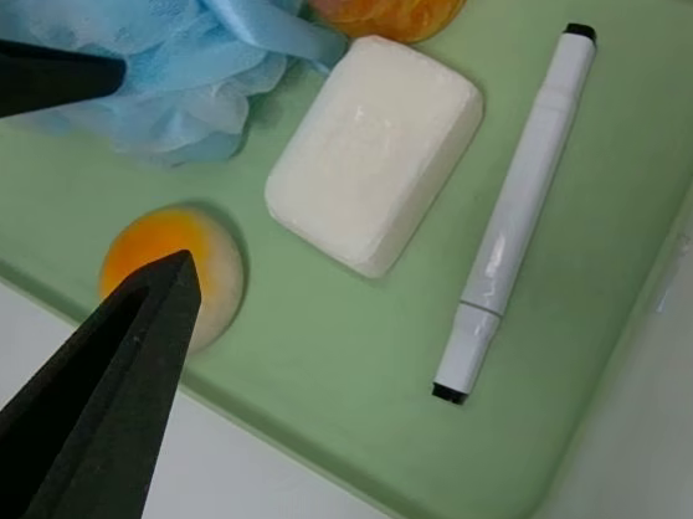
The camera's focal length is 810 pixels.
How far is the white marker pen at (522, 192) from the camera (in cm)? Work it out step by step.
Real size ≈ 15.2 cm
Edge pixels: (448, 400), (583, 25)
Size in the image = √((583 − 448)² + (400 − 25)²) = 399 px
Distance = focal length × real size ÷ size in the image = 810 × 15.2 ÷ 399 = 30.9 cm
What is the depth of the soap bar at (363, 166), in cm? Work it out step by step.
Real size ≈ 8.6 cm
Edge pixels: (315, 246), (430, 58)
Size in the image = √((430 − 315)² + (246 − 58)²) = 220 px
Distance = focal length × real size ÷ size in the image = 810 × 8.6 ÷ 220 = 31.7 cm
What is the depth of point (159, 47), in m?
0.305
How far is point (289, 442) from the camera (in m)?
0.333
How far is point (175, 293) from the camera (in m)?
0.109
